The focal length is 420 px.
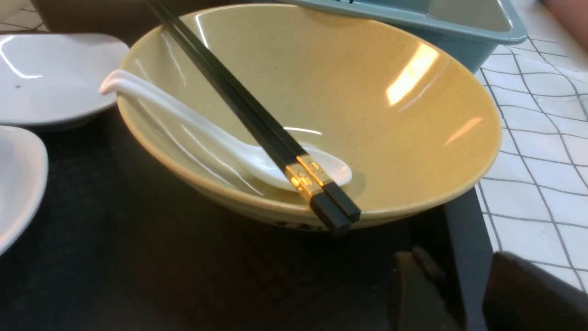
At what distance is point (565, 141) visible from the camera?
1.291 ft

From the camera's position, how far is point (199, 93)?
0.281 meters

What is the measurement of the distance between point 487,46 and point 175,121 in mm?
243

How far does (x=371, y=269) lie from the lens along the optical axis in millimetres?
249

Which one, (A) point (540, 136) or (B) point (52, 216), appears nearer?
(B) point (52, 216)

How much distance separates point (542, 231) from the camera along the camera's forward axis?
31.3cm

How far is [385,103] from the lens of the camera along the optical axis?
1.009 feet

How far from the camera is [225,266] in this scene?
242 mm

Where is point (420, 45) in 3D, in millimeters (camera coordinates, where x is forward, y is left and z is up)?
(294, -90, 88)

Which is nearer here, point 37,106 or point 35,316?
point 35,316

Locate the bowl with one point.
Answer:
[368, 91]

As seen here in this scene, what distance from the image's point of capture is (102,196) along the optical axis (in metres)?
0.269

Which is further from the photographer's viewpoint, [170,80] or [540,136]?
[540,136]

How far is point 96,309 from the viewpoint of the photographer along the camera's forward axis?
0.218m

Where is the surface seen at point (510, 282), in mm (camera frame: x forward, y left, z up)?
(111, -58, -30)

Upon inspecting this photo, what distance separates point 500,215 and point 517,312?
235 millimetres

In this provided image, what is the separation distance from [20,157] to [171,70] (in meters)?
0.103

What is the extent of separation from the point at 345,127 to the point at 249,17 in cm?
10.8
